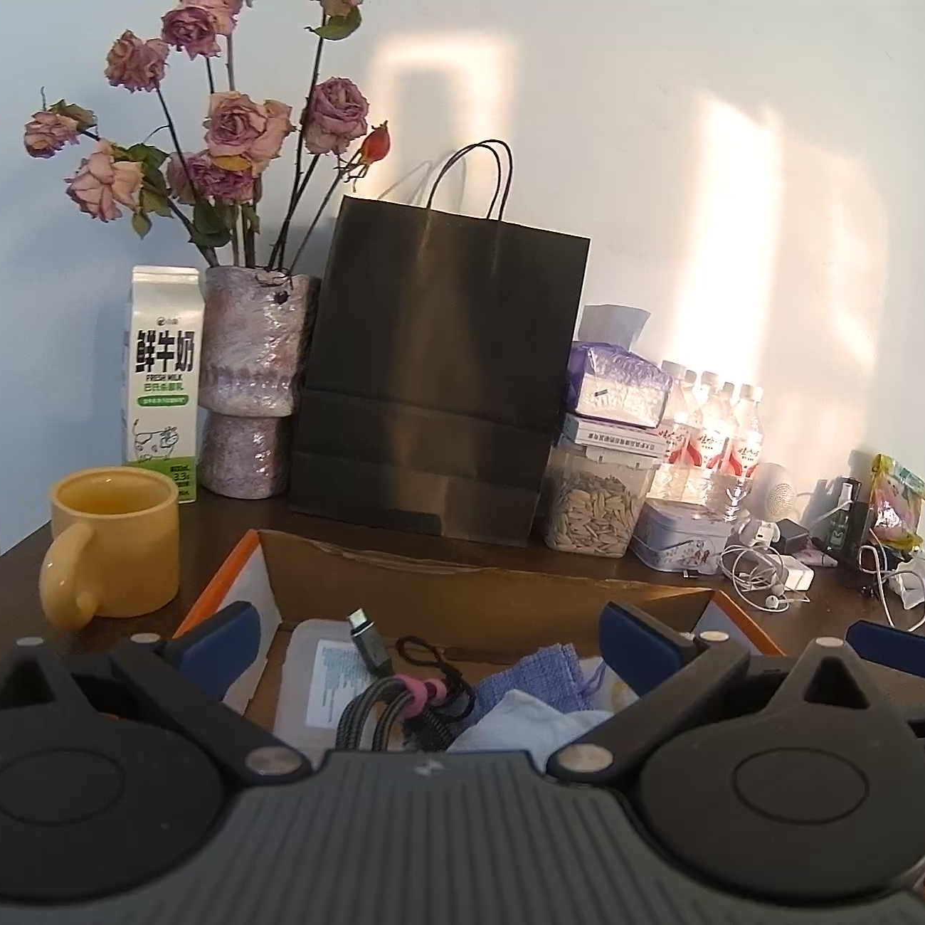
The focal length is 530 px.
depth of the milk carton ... 437 mm
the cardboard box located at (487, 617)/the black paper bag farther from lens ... The black paper bag
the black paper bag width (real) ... 254 mm
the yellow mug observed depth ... 290 mm
